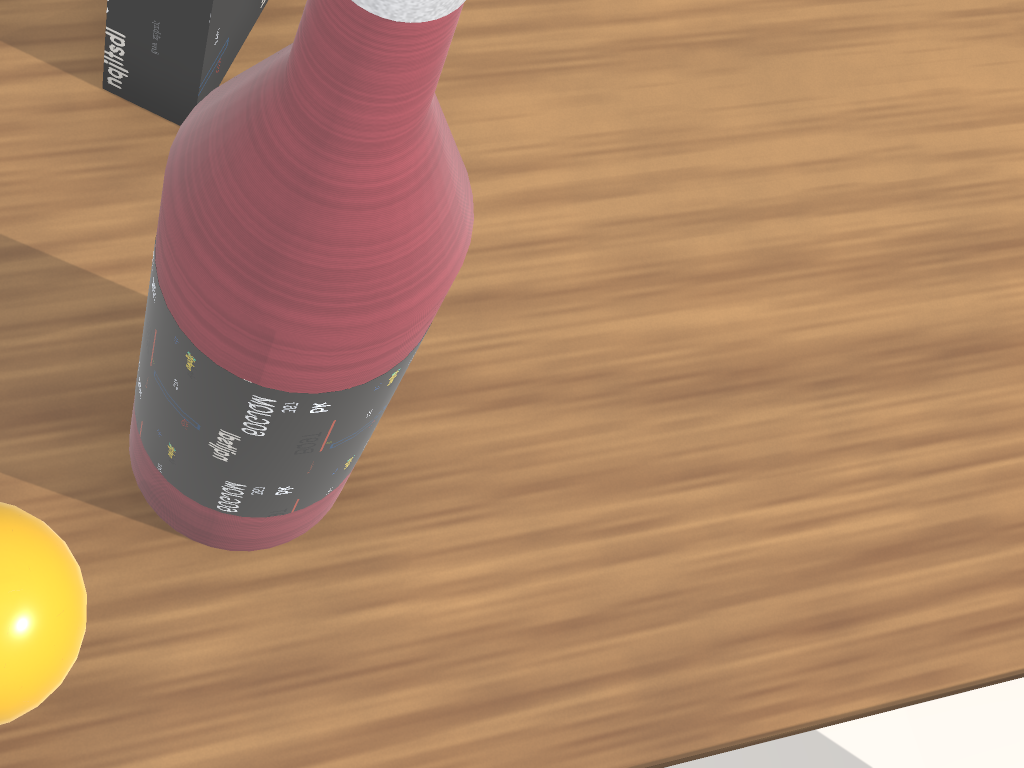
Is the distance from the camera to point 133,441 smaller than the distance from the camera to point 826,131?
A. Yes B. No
A
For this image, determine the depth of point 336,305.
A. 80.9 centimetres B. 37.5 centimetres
B
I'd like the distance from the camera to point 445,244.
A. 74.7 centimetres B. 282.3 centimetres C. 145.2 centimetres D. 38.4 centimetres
D
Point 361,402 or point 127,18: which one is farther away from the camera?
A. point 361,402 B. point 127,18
B
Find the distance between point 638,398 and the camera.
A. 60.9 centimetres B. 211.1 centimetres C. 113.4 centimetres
A
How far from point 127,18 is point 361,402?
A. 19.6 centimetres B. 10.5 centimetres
A
